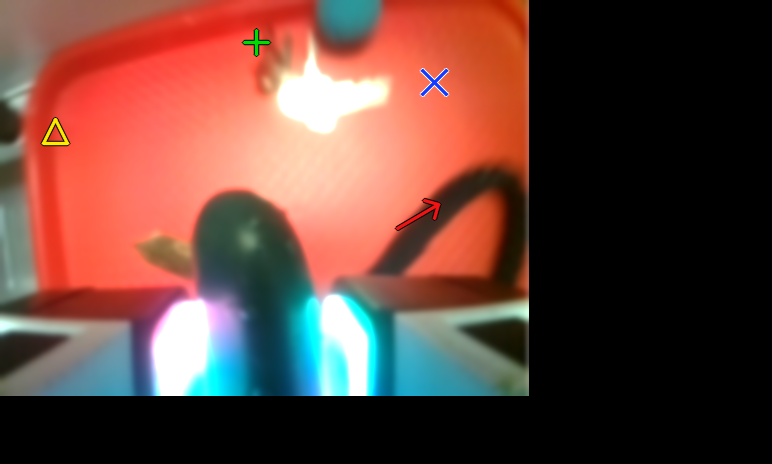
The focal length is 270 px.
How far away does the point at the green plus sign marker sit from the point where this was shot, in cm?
Approx. 20.0 cm

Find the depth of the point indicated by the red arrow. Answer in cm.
Approx. 18.5 cm

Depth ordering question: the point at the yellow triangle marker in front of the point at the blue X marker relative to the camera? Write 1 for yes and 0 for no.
0

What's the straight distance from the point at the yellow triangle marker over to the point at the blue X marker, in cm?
Approx. 30.2 cm

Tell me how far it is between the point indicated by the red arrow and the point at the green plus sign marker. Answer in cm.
Approx. 17.6 cm

